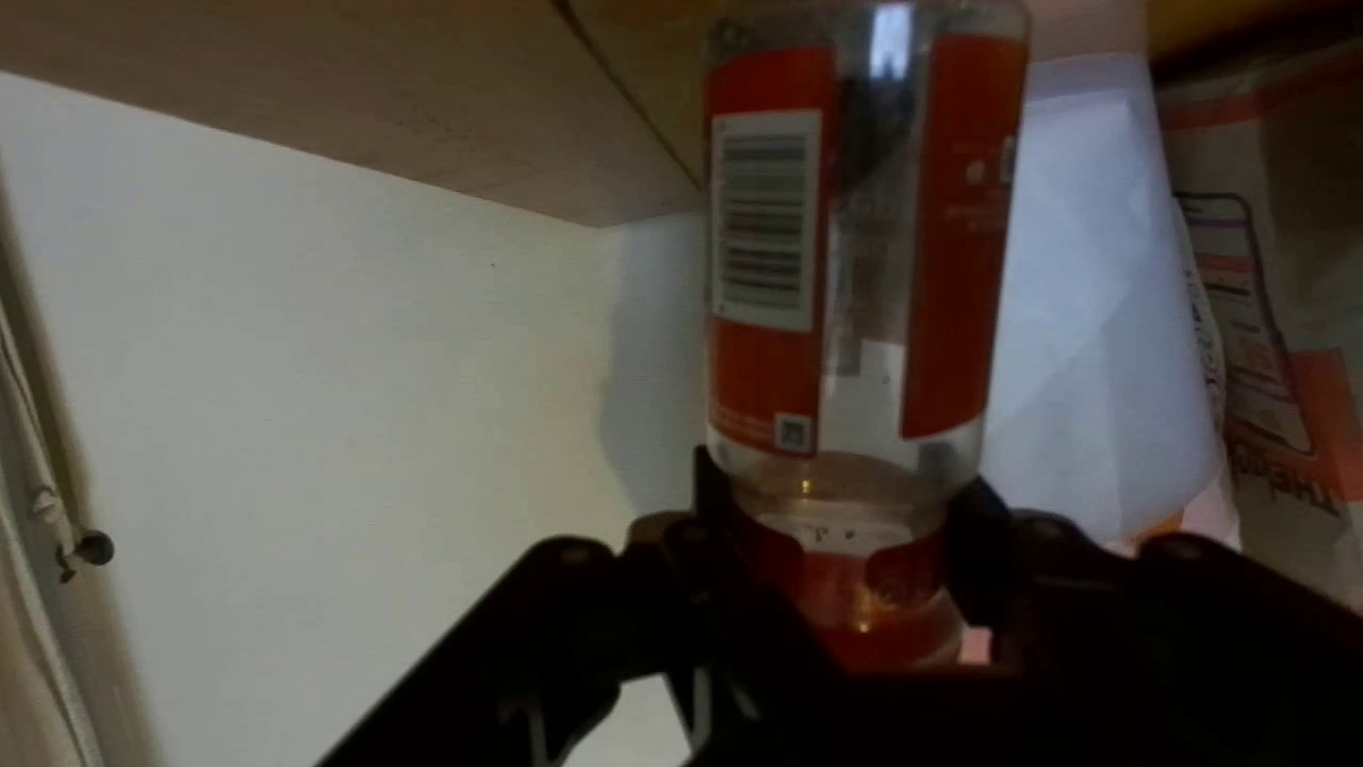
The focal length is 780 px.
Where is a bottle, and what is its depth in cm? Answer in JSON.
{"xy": [868, 319], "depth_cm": 12.8}
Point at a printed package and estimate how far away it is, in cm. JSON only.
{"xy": [1266, 319], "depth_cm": 27.8}
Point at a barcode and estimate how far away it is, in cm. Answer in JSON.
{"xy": [766, 218], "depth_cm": 12.8}
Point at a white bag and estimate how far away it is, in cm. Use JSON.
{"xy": [1097, 319], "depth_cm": 26.0}
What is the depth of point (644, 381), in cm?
49.9
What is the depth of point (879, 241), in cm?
12.3
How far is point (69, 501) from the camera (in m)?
0.554
